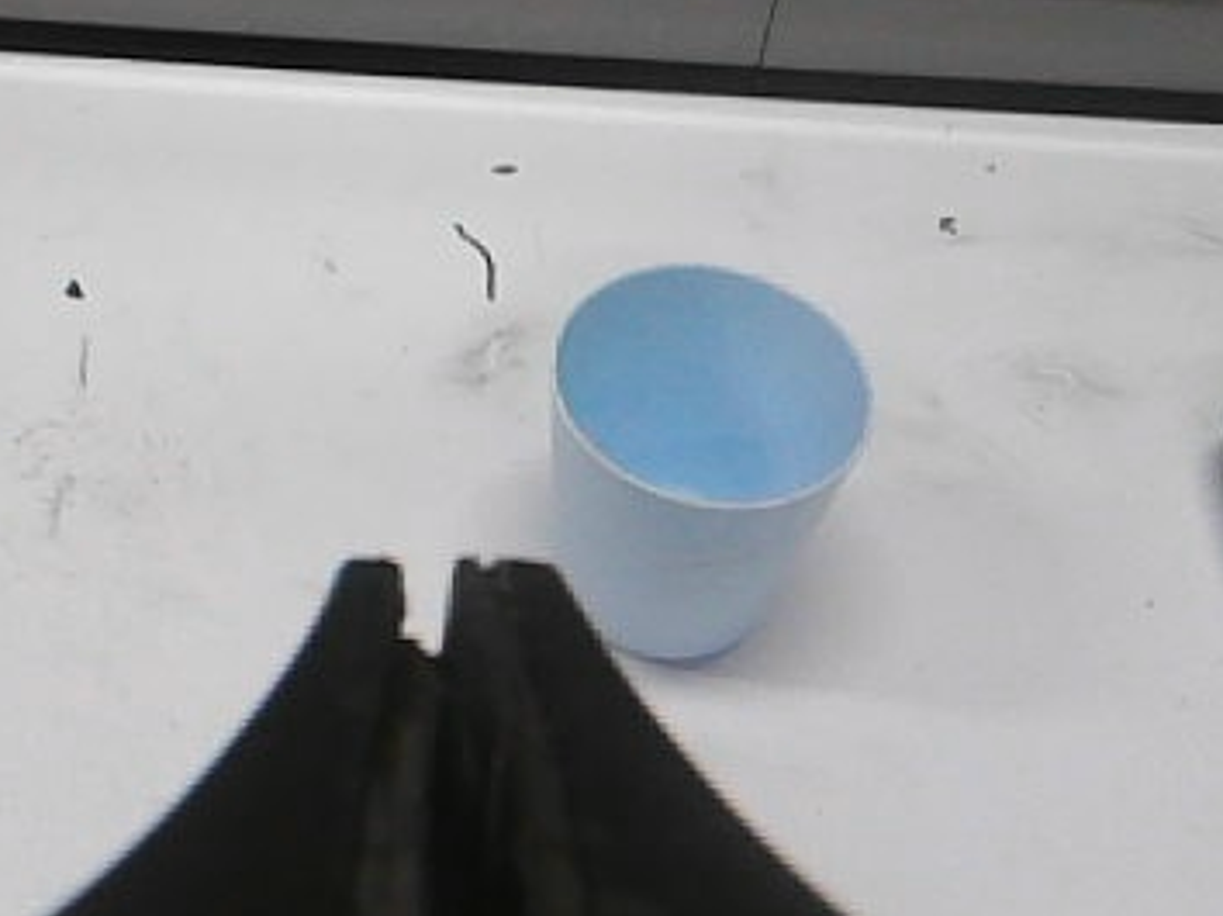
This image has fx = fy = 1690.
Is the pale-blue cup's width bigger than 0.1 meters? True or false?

false

